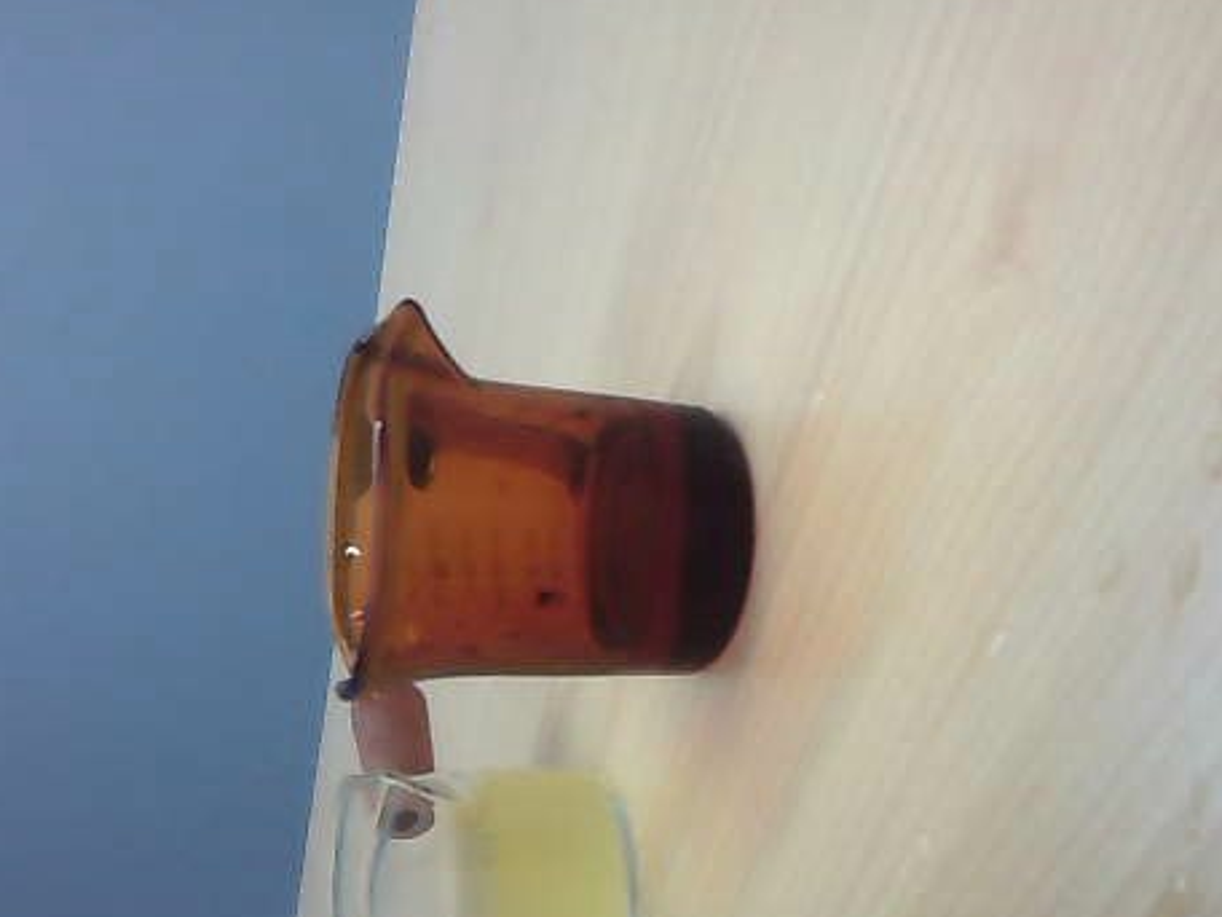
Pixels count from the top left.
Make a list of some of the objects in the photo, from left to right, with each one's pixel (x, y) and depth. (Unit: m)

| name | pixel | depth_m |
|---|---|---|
| reddish brown object | [389, 727] | 0.301 |
| reddish brown object | [478, 526] | 0.185 |

